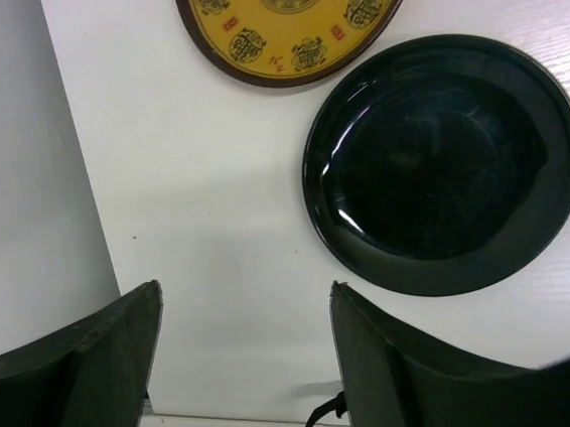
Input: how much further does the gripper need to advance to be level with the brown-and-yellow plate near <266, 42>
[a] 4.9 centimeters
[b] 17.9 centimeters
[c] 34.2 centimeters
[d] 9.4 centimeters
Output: b
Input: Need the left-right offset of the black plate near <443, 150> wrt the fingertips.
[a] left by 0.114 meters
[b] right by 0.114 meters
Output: b
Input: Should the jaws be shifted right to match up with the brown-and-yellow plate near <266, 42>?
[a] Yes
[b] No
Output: a
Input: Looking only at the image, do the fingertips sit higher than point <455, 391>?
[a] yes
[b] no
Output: a
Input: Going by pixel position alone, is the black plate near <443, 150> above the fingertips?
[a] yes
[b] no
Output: a
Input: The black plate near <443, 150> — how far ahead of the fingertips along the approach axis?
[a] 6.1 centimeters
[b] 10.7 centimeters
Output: b
